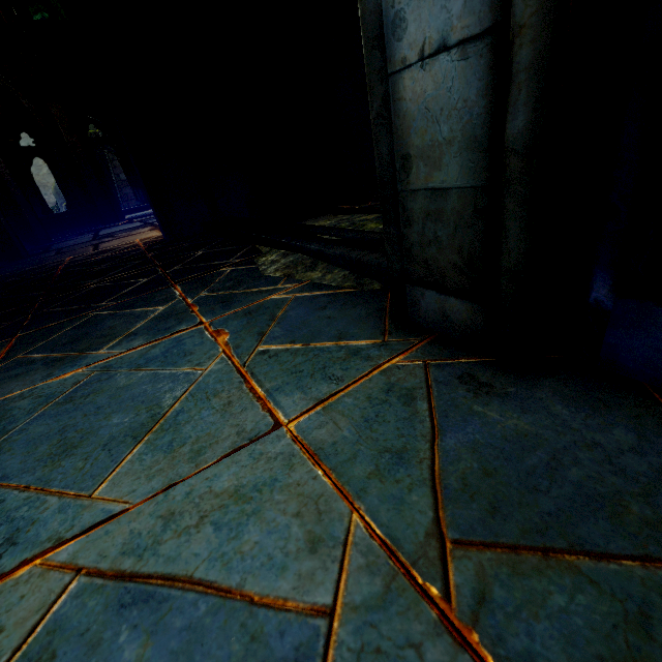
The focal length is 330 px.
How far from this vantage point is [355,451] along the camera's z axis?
905 mm

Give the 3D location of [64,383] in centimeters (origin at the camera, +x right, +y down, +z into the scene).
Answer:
(-127, 25, 157)

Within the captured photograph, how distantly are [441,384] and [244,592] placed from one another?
759mm

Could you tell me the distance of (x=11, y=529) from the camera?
2.89ft

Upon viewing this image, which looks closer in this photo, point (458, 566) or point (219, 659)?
point (219, 659)

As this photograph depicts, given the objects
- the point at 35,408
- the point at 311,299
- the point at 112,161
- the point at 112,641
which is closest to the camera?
the point at 112,641

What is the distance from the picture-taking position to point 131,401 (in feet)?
4.36

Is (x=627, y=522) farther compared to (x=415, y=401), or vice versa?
(x=415, y=401)

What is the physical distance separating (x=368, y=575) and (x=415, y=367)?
69 cm

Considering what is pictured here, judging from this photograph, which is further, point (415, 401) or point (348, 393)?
point (348, 393)

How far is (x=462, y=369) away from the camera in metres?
1.12

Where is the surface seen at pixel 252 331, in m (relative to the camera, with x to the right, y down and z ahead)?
(-0.40, 0.00, 1.69)

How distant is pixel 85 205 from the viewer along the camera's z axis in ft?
39.7

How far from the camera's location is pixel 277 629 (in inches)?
22.3

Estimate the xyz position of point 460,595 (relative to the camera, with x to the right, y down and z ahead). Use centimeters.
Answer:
(23, 46, 58)

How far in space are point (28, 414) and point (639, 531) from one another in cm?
199

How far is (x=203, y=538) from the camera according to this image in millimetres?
741

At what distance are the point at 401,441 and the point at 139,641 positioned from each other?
67cm

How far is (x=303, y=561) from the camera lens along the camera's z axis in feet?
2.16

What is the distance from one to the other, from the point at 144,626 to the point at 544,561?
0.74m

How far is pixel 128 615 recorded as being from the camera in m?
0.63

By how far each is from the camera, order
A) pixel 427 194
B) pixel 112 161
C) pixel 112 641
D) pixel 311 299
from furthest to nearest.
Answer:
pixel 112 161 → pixel 311 299 → pixel 427 194 → pixel 112 641

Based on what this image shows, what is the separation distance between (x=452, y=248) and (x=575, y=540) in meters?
0.84
